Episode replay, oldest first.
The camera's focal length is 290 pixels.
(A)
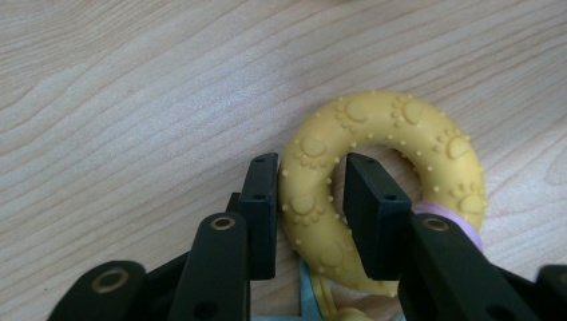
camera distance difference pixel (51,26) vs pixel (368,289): 1.8 inches
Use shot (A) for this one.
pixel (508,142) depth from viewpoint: 4.6 inches
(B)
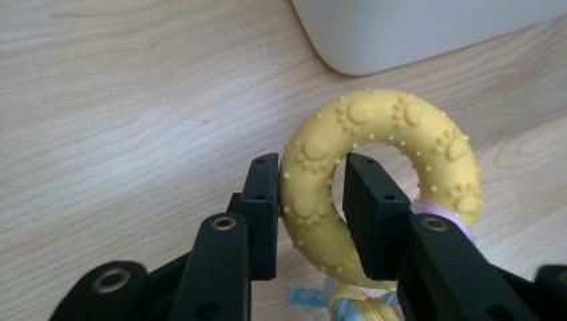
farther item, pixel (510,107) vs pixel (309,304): pixel (510,107)
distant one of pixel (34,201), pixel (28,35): pixel (28,35)
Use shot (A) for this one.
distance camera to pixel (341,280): 3.2 inches
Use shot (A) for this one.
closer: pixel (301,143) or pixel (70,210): pixel (301,143)
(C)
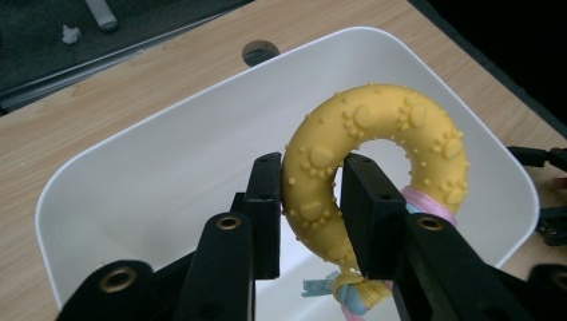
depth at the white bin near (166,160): 8.5 inches
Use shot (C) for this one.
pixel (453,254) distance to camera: 2.3 inches
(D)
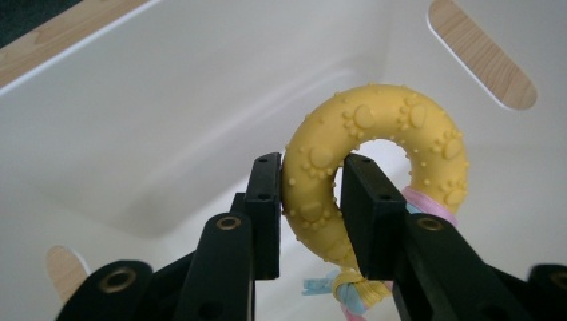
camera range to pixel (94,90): 5.4 inches
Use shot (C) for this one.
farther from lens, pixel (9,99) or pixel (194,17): pixel (194,17)
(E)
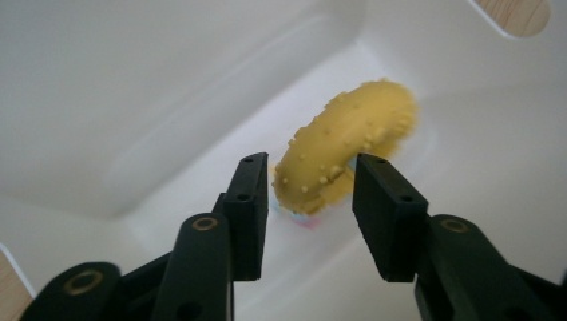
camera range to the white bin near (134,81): 6.9 inches
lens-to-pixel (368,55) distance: 9.0 inches
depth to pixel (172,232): 8.4 inches
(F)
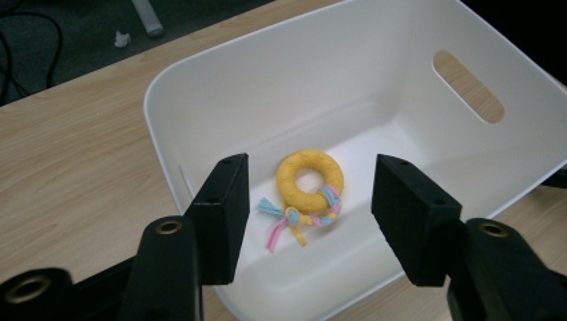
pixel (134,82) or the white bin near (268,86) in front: the white bin near (268,86)
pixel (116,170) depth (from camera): 12.5 inches
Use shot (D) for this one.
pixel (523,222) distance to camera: 7.8 inches
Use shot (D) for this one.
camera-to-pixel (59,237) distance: 5.9 inches
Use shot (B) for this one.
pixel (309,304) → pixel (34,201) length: 6.8 inches
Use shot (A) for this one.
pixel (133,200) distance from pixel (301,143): 3.0 inches
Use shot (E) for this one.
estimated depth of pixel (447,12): 6.3 inches
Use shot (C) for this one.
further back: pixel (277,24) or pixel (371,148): pixel (277,24)
